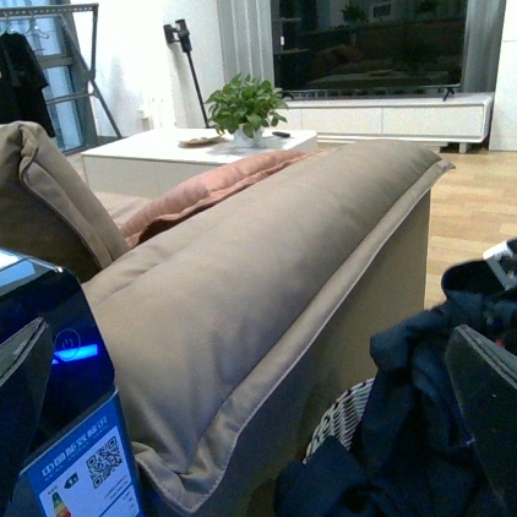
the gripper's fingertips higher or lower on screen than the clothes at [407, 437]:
higher
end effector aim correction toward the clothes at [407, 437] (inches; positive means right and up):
[7, -12]
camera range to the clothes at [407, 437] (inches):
18
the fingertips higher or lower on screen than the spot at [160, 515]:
higher
